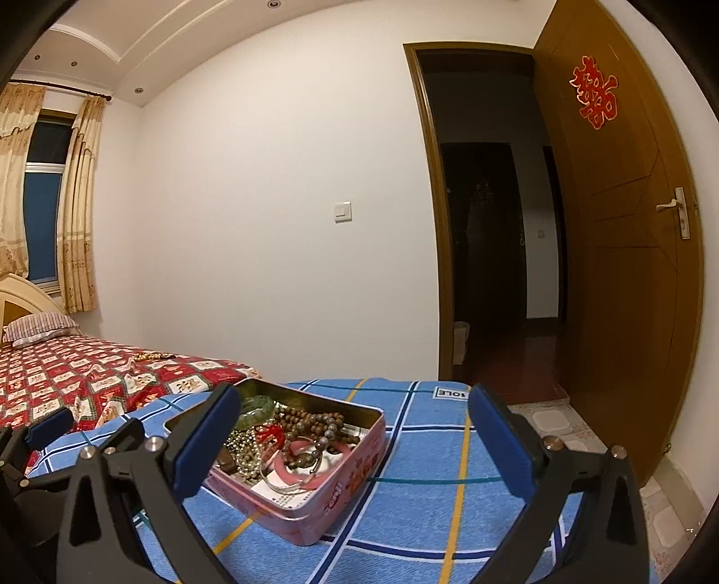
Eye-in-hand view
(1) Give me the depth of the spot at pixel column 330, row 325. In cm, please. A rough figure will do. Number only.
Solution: 140
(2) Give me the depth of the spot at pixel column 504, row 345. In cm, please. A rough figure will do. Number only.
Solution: 227
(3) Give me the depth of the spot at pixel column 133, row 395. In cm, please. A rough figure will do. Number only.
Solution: 36
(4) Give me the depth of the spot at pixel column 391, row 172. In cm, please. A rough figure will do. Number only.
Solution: 118
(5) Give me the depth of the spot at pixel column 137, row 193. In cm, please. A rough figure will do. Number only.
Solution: 165
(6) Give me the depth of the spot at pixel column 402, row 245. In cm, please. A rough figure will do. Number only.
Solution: 124
